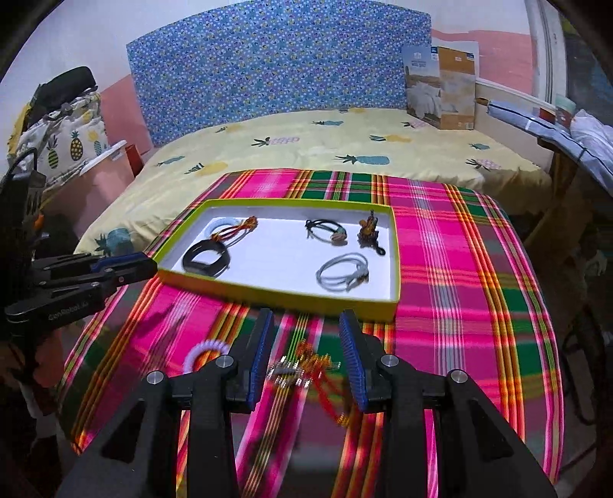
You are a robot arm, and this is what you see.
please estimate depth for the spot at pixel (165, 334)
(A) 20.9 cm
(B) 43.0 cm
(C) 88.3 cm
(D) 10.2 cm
A
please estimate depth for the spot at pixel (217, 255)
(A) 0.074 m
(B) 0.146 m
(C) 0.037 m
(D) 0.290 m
D
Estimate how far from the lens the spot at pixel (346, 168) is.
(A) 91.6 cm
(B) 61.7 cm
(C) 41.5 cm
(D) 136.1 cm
B
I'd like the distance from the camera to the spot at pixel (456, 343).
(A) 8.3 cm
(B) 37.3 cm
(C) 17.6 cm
C
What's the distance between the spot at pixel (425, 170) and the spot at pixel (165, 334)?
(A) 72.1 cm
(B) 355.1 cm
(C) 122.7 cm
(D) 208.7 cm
A
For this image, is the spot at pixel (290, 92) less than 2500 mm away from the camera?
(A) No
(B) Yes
B
